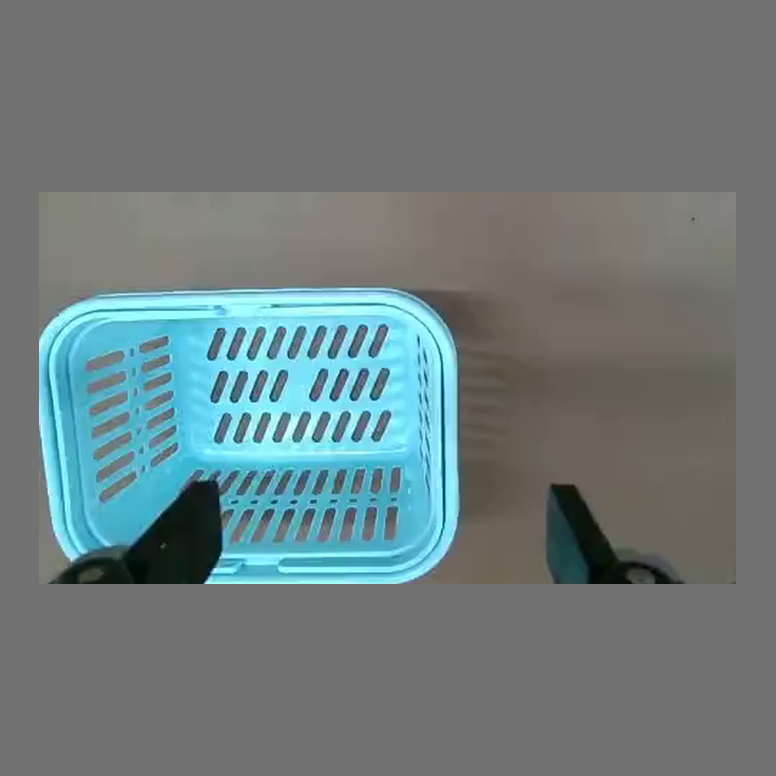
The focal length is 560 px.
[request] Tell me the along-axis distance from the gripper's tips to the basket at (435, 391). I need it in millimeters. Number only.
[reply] 269
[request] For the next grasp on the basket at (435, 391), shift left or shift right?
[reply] right
